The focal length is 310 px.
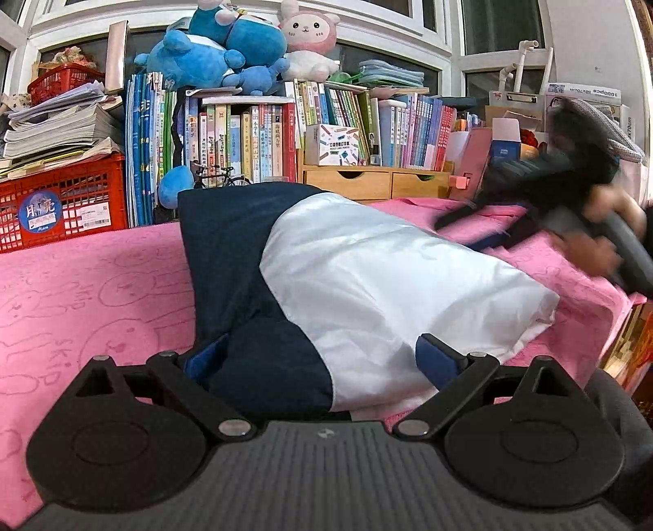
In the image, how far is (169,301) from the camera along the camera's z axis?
0.715 feet

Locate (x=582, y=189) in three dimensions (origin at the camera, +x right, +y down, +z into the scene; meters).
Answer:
(0.200, -0.060, 0.169)

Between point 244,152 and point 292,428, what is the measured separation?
24.60 inches

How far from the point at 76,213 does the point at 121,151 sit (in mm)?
139

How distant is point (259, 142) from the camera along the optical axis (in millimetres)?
600

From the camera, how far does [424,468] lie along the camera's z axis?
47 mm

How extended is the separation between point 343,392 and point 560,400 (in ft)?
0.278

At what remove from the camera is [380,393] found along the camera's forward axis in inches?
4.76

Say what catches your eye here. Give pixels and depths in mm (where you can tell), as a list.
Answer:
- red crate (61, 204)
- pink cloth (90, 286): 230 mm

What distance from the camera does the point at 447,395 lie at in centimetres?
7.1

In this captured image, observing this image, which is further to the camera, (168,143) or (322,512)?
(168,143)

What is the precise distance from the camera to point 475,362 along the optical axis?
3.45 inches

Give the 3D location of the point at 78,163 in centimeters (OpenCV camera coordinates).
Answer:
(-42.4, -17.6, 37.1)

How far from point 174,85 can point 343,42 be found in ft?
1.811

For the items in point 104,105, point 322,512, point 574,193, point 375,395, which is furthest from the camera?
point 104,105

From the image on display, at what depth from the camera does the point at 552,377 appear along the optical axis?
0.230 ft

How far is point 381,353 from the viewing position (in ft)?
0.435

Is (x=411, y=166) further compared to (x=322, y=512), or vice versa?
(x=411, y=166)
